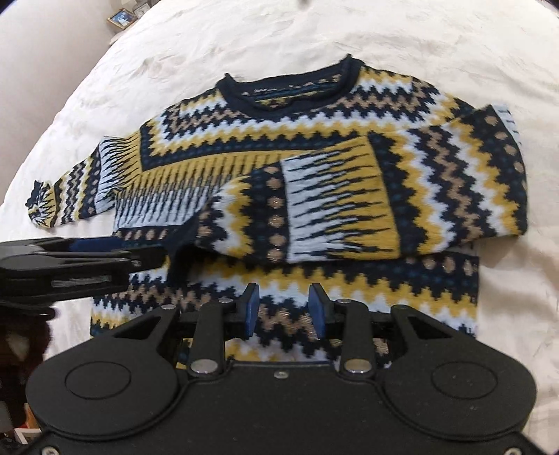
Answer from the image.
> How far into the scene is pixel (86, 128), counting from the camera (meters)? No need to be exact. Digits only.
0.41
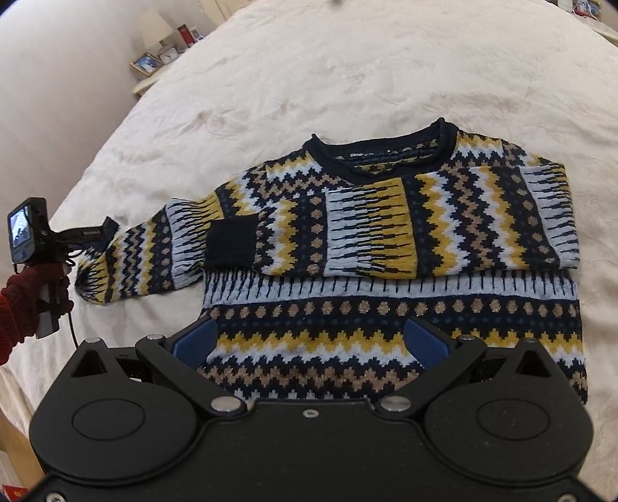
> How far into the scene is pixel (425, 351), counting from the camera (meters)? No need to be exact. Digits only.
0.10
